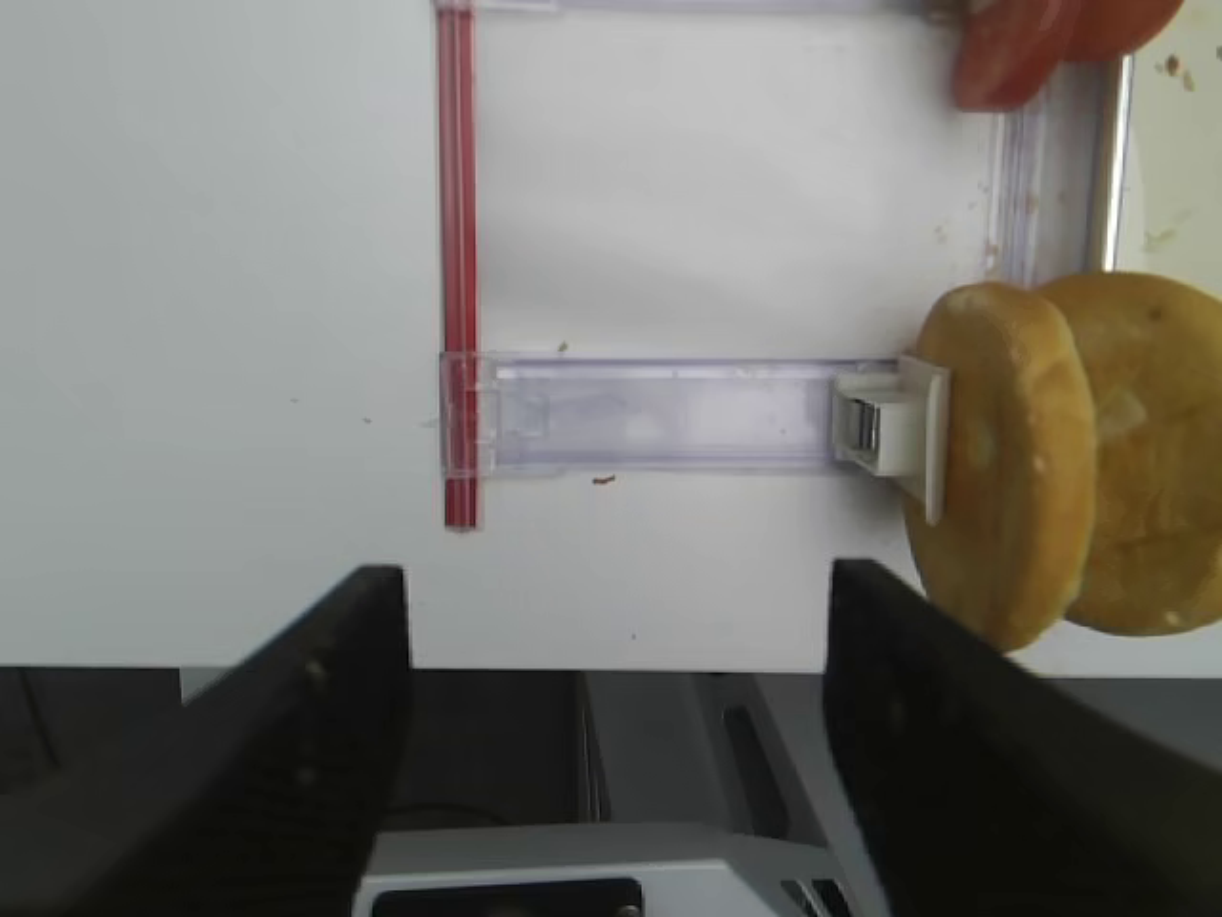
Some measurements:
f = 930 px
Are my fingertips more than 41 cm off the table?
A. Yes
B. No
B
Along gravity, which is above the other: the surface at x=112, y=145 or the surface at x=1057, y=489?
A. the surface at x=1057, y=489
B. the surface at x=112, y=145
A
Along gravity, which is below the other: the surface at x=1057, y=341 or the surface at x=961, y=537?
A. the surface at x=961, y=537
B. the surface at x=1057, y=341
A
